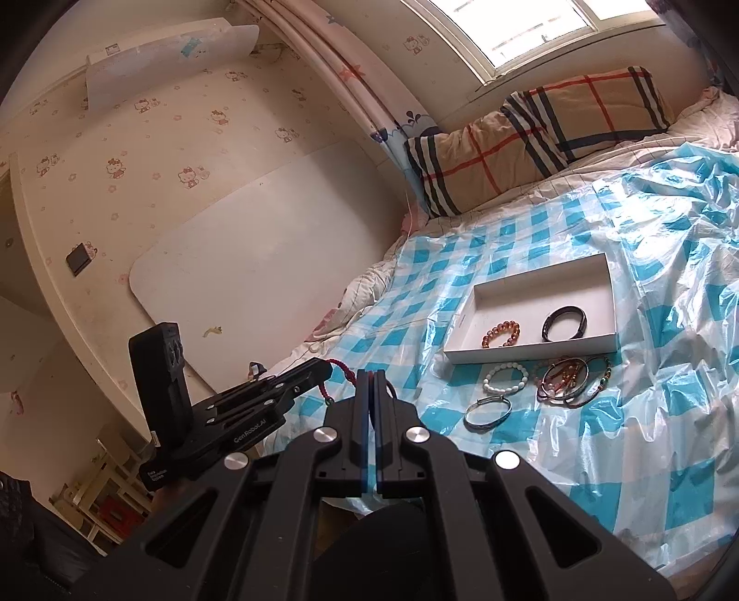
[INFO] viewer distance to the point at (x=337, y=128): 1367 mm
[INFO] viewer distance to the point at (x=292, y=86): 1222 mm
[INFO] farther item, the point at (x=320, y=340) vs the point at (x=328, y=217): the point at (x=328, y=217)
